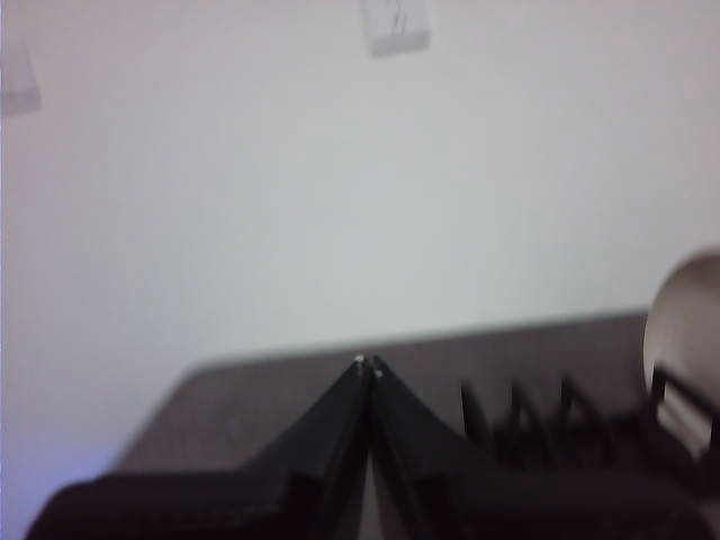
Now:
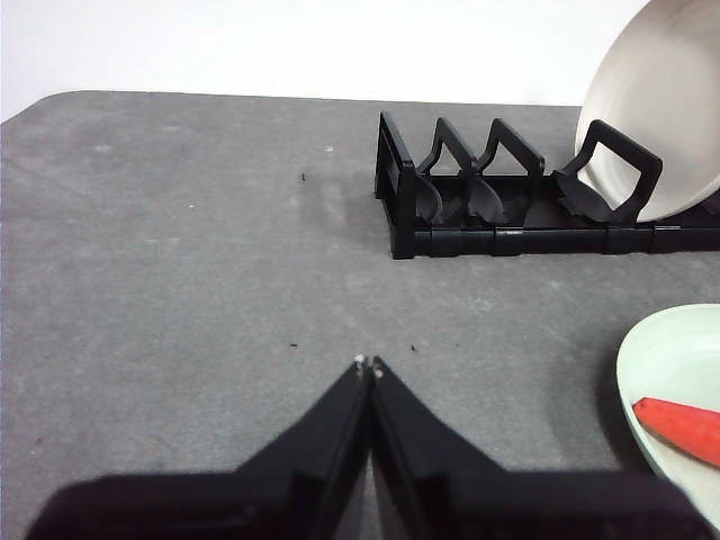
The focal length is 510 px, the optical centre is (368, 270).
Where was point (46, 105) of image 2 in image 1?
[191, 379]
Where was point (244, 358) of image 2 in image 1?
out of view
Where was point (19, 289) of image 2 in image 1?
out of view
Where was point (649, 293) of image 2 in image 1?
out of view
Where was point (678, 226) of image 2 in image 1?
out of view
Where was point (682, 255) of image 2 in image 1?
out of view
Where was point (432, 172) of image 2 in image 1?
[518, 415]
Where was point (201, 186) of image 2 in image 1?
hidden
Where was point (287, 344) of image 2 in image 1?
out of view
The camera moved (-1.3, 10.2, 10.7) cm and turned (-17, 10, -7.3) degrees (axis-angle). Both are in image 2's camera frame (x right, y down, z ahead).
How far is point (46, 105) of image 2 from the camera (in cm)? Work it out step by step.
In image 1: (191, 379)
Lens distortion: small
Corrected for the turn = (191, 379) rotated by (17, -10, 7.3) degrees = (83, 198)
Shift in y = 198 - 105 = 93 px
Pixels from centre = 198 - 270 = -72 px
Depth = (focal length · move down - pixels from centre · move ahead) / shift = (510 · 10.2 - (-72) · 10.7) / 93 = (5202 - (-770.4)) / 93 = 5972.4 / 93 = 64.2 cm
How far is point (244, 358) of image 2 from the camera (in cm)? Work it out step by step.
In image 1: out of view, so can't triangulate
Depth by eye ≈ 30.1 cm
